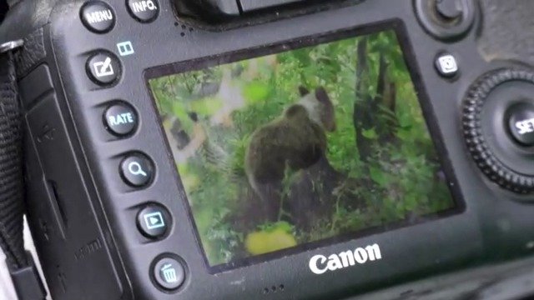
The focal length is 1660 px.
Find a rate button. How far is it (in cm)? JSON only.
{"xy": [120, 119], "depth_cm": 39.8}
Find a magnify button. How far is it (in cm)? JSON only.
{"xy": [137, 170], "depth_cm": 39.7}
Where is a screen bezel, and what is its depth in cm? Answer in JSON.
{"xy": [294, 47], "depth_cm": 41.4}
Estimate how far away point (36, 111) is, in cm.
40.9
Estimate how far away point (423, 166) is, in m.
0.416
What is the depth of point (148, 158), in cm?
39.8
